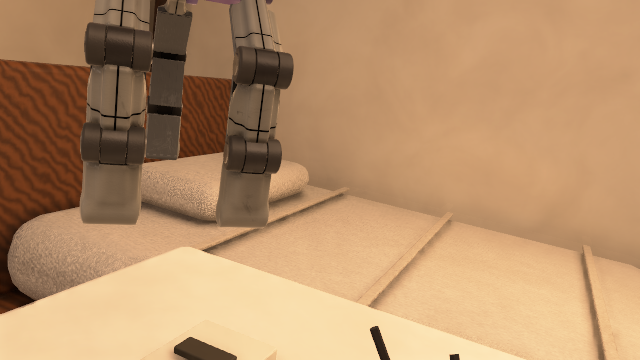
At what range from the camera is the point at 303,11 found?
2.588 m

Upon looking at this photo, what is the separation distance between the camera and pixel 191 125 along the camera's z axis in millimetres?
2227

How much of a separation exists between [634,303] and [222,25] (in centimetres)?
232.3

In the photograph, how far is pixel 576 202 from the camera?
2.174m

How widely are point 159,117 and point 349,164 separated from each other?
227.7 cm

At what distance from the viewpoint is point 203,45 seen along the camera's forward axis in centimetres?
287.2

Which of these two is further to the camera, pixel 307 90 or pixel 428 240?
pixel 307 90

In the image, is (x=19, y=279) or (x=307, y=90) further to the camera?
(x=307, y=90)

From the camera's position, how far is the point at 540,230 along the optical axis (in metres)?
2.250

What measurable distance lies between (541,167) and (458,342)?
1782 millimetres

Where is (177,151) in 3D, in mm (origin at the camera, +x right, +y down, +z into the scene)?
(-96, -19, 340)

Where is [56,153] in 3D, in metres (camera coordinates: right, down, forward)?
(-0.859, -0.086, 1.639)

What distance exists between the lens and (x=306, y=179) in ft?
7.311

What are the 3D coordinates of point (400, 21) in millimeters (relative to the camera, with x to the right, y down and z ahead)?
(382, -753, 2388)

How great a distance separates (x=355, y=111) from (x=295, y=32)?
529 millimetres

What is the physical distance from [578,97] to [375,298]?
1435 millimetres

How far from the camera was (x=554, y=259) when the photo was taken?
73.53 inches

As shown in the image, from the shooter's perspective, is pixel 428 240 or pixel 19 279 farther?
pixel 428 240

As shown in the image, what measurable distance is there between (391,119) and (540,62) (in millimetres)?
703

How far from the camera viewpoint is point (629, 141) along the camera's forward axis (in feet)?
6.766

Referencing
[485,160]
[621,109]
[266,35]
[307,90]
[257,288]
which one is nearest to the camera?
[266,35]

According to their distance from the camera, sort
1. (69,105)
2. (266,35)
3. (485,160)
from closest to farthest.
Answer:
(266,35) < (69,105) < (485,160)

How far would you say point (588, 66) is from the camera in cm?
208.8
